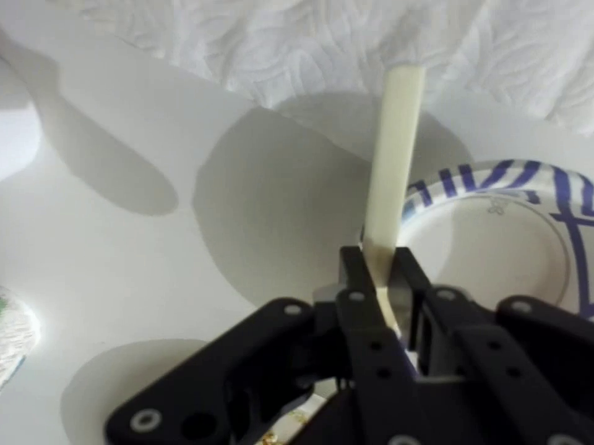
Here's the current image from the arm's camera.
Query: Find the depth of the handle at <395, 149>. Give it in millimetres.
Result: 146 mm
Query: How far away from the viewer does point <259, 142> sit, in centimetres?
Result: 23.6 cm
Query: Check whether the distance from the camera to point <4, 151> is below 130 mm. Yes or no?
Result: no
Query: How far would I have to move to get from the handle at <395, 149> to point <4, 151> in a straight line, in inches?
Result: 7.7 in
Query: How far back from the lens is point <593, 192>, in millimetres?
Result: 192 mm
